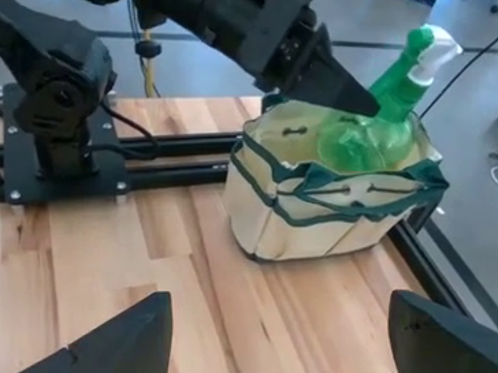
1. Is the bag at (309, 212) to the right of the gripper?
yes
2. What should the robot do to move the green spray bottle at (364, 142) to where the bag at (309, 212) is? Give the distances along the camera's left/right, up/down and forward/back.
left by 50mm / down by 63mm / back by 2mm
